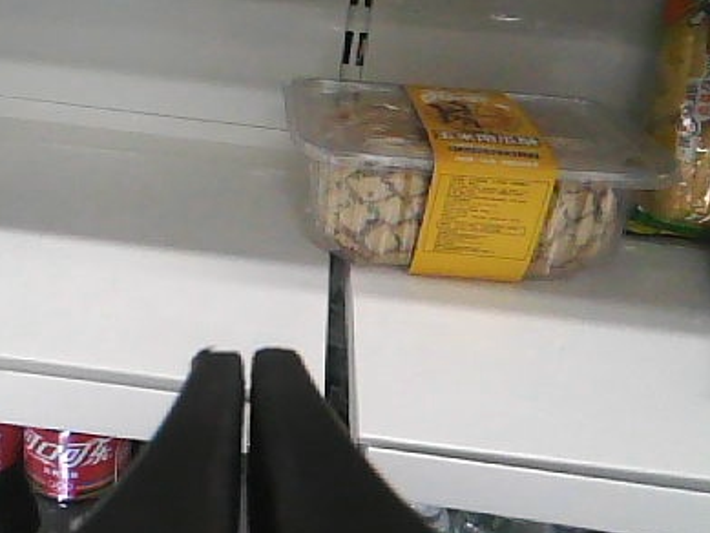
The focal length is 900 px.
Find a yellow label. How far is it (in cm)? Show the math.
Location: (495, 168)
Endpoints: (431, 183), (553, 183)
Size in pixels = 553 − 431 = 122 px
Real size ≈ 7.1 cm
Distance from the camera = focal length × real size ÷ size in pixels = 900 × 7.1 ÷ 122 = 52.4 cm
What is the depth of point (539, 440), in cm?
44.7
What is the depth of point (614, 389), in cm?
49.1
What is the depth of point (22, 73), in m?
0.783
